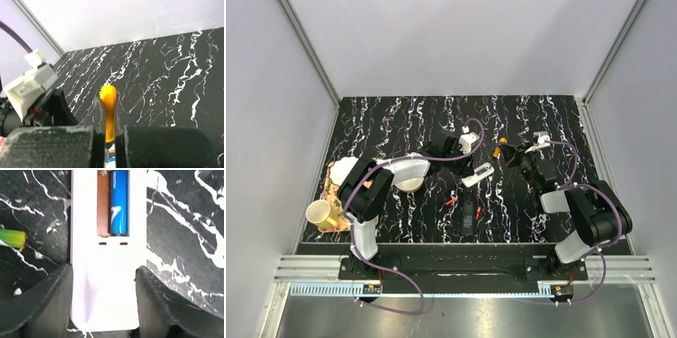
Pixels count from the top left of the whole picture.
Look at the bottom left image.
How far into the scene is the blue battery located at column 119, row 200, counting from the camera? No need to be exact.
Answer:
180 mm
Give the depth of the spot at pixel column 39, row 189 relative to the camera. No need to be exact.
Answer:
185 mm
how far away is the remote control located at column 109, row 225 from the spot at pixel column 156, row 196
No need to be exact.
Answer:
47 mm
